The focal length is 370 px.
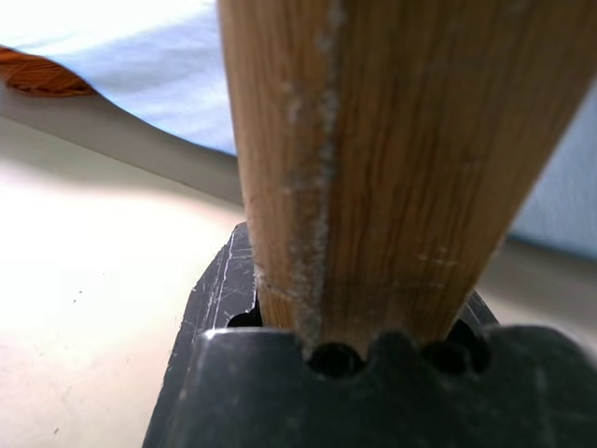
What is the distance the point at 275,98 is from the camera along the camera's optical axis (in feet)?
0.159

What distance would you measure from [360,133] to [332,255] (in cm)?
2.3

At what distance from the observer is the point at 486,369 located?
0.053m

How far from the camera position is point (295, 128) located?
0.050 meters

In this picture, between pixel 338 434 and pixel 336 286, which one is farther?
pixel 336 286

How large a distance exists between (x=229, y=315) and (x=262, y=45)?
0.049m

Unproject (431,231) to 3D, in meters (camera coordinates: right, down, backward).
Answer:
(0.023, 0.001, -0.060)

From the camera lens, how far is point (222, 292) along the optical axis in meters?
0.071

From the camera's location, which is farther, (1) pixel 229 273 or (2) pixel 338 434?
(1) pixel 229 273

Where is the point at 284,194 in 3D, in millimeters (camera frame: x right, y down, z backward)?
(-1, -4, -57)

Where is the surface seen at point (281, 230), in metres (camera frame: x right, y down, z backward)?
(-0.002, 0.001, -0.062)

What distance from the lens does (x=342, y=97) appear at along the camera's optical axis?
0.150 ft

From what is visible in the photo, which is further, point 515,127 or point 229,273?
point 229,273

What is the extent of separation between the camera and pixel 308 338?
0.248 ft

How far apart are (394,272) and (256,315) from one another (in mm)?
28

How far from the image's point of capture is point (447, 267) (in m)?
0.066

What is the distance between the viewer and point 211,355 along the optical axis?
2.26 inches

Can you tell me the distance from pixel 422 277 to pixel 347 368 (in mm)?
21

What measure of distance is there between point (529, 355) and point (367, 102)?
0.044m

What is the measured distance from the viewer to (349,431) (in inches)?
1.79
